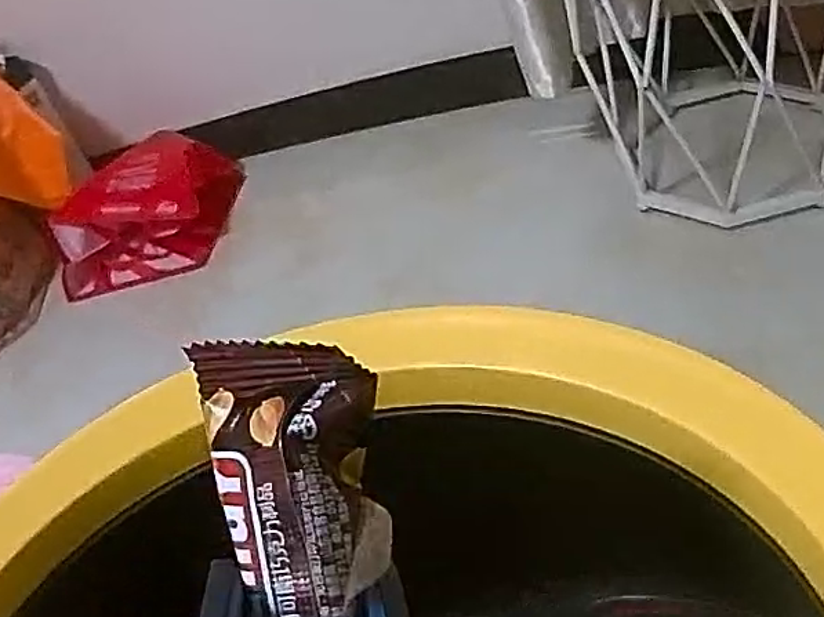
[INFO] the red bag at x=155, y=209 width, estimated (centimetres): 36.6
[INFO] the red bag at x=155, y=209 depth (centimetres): 143.9
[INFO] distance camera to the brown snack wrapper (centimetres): 11.8
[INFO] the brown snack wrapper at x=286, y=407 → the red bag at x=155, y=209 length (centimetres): 137.9
